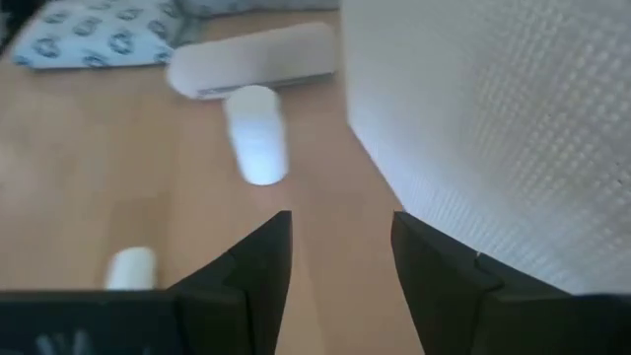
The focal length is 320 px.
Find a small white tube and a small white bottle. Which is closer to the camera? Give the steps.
Small white tube: at (132, 264), depth ≈ 19.4 cm
Small white bottle: at (252, 104), depth ≈ 21.5 cm
Depths: 19.4 < 21.5
Closer to the camera: small white tube
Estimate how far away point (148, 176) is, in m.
0.267
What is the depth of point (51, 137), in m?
0.299
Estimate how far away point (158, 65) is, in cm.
37.7
